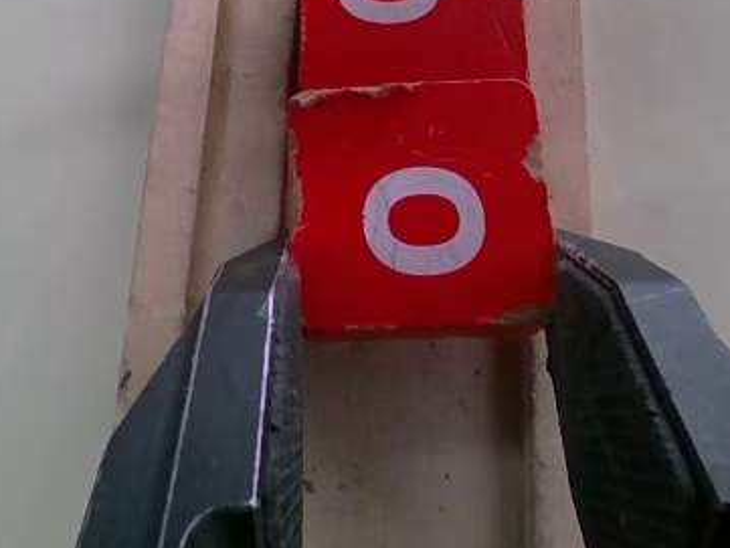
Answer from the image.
Of the spot at (589, 419) and the spot at (688, 33), the one farther from the camera is the spot at (688, 33).
Looking at the spot at (267, 371) and the spot at (71, 29), what sits nearer the lens is the spot at (267, 371).
From the lens, the spot at (31, 441) is about 3.9 inches away.
The 3D distance between the spot at (71, 29) and the spot at (688, 33) comes to 3.6 inches.
The distance from the spot at (267, 371) to the spot at (296, 160) is 1.3 inches.
From the spot at (31, 441) to the spot at (589, 419) it is 2.6 inches.
Measured from the camera, the spot at (296, 160) is 3.7 inches away.
